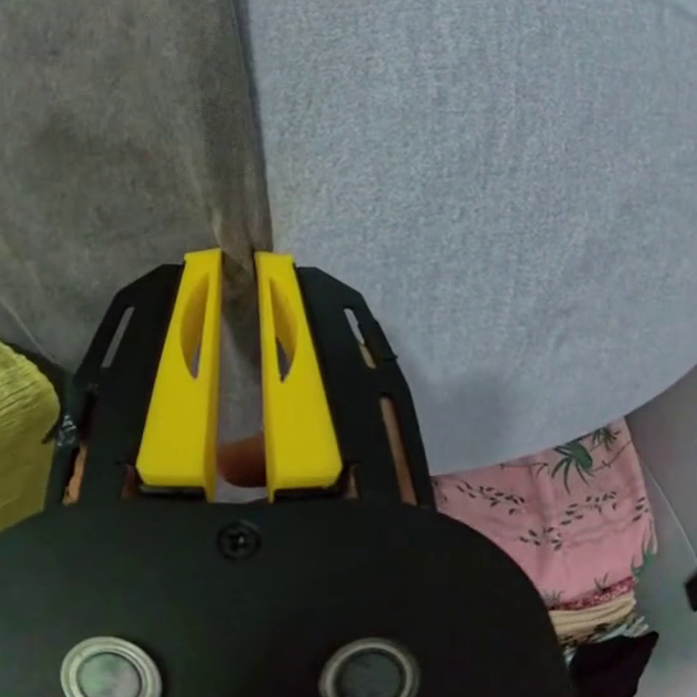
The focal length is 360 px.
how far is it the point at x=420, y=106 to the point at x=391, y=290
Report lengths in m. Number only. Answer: 0.113
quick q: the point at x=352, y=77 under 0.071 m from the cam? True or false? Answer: false
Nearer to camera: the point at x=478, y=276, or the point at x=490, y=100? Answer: point at x=490, y=100
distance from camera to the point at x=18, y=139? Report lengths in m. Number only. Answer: 0.140
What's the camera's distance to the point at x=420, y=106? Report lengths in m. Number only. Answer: 0.173
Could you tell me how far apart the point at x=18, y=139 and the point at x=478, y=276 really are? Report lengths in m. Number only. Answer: 0.332
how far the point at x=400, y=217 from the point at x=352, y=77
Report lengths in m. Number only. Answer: 0.086
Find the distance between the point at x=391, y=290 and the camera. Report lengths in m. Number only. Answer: 0.230
